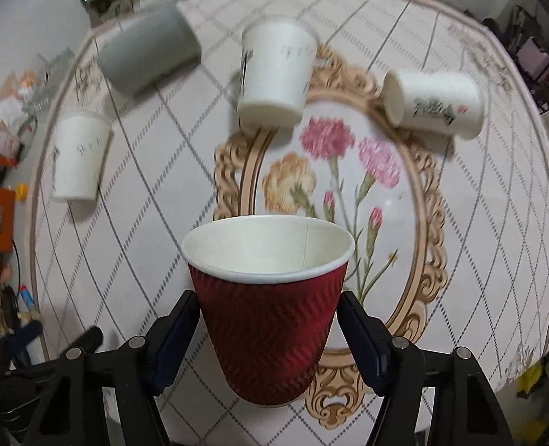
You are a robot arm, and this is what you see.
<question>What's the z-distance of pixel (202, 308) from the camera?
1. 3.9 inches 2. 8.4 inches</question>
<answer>1</answer>
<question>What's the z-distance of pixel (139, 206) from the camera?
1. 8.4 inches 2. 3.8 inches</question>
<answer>1</answer>
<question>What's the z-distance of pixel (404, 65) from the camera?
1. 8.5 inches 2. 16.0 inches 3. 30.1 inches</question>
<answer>1</answer>
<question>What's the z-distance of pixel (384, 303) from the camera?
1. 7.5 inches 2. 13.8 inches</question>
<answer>1</answer>
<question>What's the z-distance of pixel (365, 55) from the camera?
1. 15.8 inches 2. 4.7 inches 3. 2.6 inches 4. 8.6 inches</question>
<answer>4</answer>
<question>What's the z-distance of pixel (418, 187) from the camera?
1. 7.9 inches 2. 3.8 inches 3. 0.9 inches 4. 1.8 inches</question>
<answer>1</answer>
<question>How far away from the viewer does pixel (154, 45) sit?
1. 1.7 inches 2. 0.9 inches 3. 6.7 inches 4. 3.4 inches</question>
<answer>3</answer>
